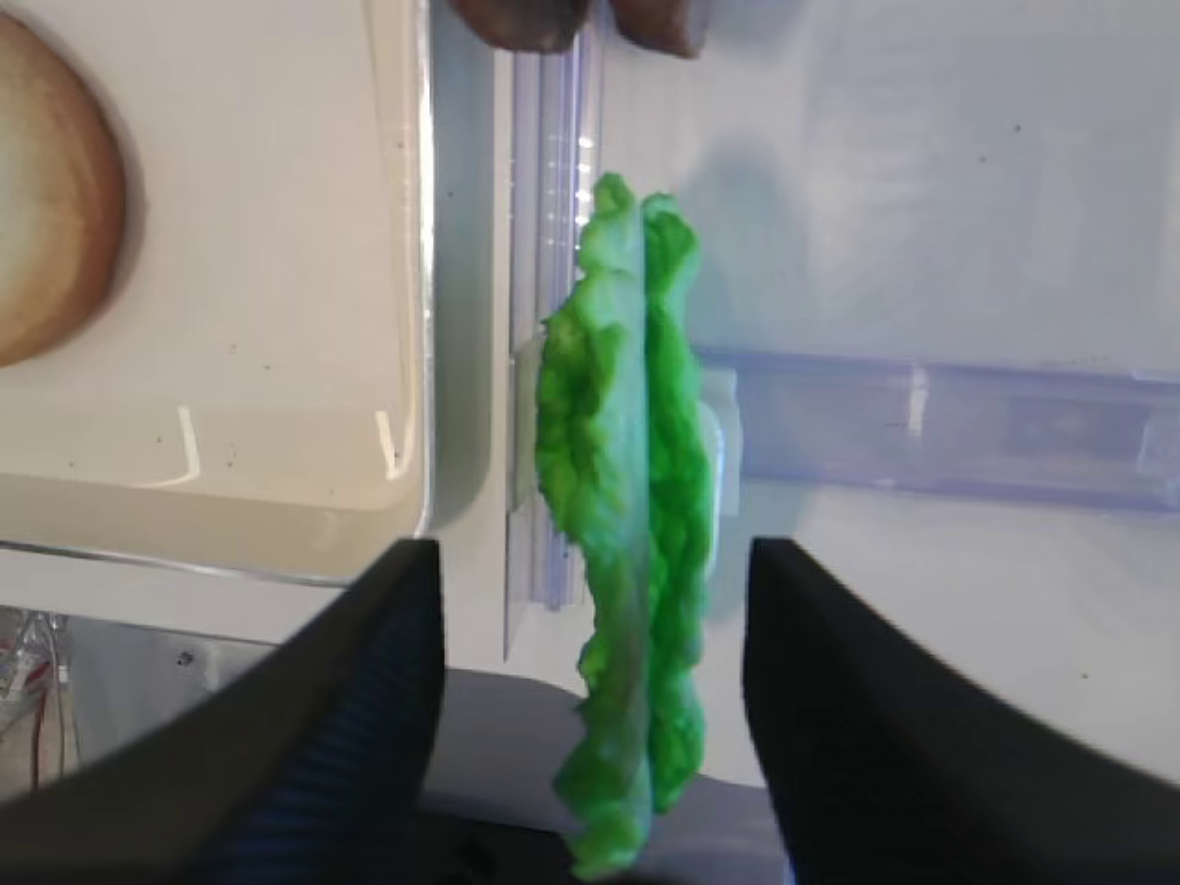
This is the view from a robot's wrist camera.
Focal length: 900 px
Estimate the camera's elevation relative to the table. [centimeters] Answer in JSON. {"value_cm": 22.3}
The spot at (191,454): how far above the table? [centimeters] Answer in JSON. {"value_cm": 0.0}
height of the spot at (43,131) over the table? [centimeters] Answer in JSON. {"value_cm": 1.6}
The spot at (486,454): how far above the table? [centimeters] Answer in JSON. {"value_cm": 0.0}
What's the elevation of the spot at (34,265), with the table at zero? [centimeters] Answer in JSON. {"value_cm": 1.9}
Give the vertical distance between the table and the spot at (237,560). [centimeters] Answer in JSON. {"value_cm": 2.3}
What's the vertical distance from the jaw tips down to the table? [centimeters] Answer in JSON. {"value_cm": 11.4}
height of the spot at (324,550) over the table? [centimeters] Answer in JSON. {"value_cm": 1.8}
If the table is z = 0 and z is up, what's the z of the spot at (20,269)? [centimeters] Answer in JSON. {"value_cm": 1.9}
